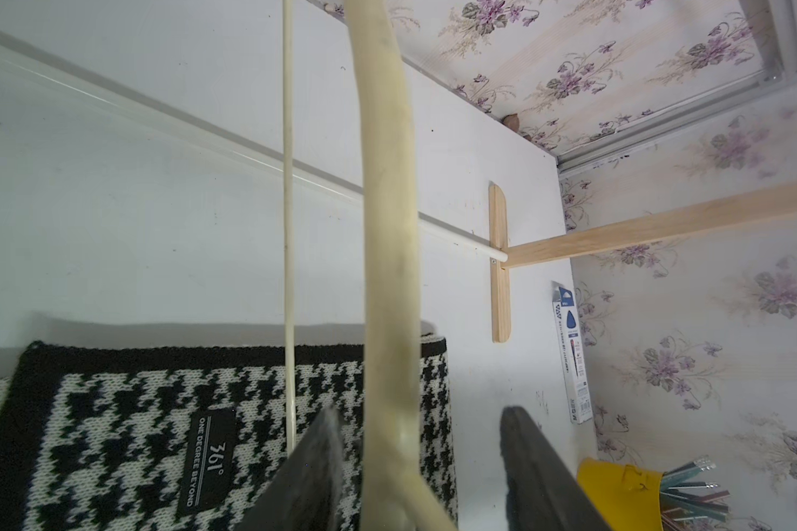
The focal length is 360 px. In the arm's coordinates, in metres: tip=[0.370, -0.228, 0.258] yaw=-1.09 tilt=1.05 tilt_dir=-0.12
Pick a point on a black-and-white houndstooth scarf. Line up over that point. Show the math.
Black-and-white houndstooth scarf: pixel (86, 452)
Going straight down, the gripper lands at: (193, 379)
Gap right in the image ≈ -0.047 m
Gap up in the image ≈ -0.034 m
Image right, in the arm's axes = (cos(yaw), sin(yaw)) = (cos(-1.09), sin(-1.09)) = (0.462, -0.887)
Image up, in the arm's axes = (-sin(yaw), cos(yaw)) = (0.887, 0.462)
Move = gap right × image right + gap up × image up = -0.047 × (0.462, -0.887) + (-0.034) × (0.887, 0.462) = (-0.052, 0.026) m
Goal = tip + move = (0.370, -0.228) + (-0.052, 0.026) = (0.318, -0.202) m
Distance to move = √((-0.052)² + 0.026²) = 0.058 m
Already lined up (within 0.02 m)? 0.058 ≥ 0.02, so no
